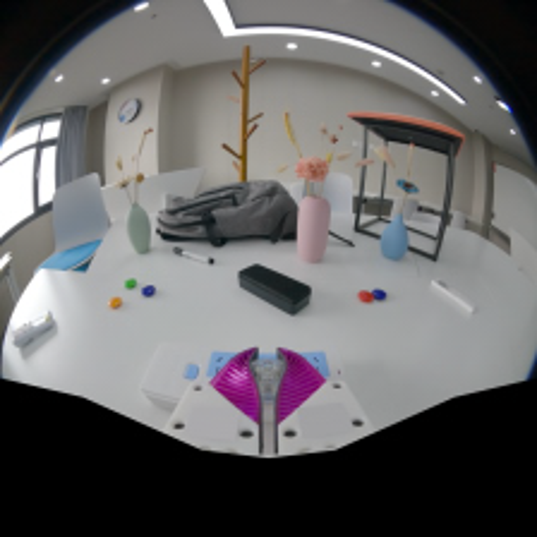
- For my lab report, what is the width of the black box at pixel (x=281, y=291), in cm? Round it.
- approximately 6 cm
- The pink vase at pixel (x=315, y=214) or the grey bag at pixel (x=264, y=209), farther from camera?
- the grey bag
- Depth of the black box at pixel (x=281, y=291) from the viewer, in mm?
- approximately 335 mm
